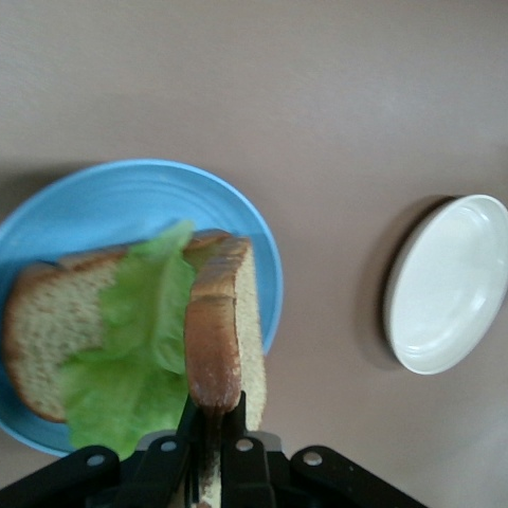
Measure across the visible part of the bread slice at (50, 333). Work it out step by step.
Real span ~ 9.3 cm
Opposite edges: (30, 408), (72, 255)
Apparent span = sqrt((72 - 30)**2 + (408 - 255)**2) = 159 px
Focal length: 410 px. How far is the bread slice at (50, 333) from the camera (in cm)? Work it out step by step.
Distance from the camera = focal length * real span / apparent span = 410 * 9.3 / 159 = 24.0 cm
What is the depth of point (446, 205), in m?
0.392
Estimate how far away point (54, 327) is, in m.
0.232
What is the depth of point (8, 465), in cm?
26.5
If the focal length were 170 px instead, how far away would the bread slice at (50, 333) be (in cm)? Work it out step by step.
Distance from the camera = focal length * real span / apparent span = 170 * 9.3 / 159 = 9.9 cm
